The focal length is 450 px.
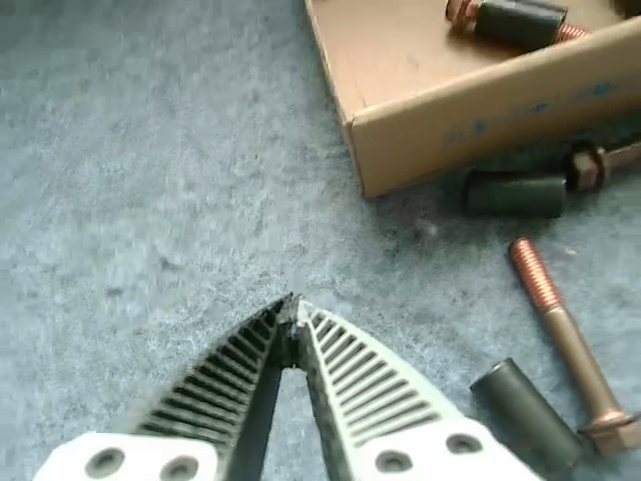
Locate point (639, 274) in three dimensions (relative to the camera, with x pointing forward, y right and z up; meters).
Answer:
(0.162, 0.114, -0.012)

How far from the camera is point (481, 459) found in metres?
0.072

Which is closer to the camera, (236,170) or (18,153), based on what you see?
(236,170)

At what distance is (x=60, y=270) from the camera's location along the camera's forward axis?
22.7 cm

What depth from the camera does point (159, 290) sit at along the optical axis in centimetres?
20.8

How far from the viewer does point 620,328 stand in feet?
0.517

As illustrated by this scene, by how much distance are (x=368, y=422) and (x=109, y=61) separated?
0.271 metres

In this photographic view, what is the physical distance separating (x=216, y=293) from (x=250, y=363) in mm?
104

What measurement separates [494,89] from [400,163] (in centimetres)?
4.2

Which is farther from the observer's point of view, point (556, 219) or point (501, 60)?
point (501, 60)

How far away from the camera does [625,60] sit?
14.9cm

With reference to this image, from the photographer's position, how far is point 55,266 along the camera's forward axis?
0.228 meters

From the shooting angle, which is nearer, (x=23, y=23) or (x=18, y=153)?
(x=18, y=153)

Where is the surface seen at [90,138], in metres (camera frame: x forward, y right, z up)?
(0.254, -0.128, 0.057)

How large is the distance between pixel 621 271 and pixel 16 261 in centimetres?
27.6

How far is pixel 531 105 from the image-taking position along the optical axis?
16.0 centimetres

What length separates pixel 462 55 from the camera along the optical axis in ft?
0.688

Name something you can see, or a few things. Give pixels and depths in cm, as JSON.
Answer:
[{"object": "spare sleeve", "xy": [526, 411], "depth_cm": 14.3}]
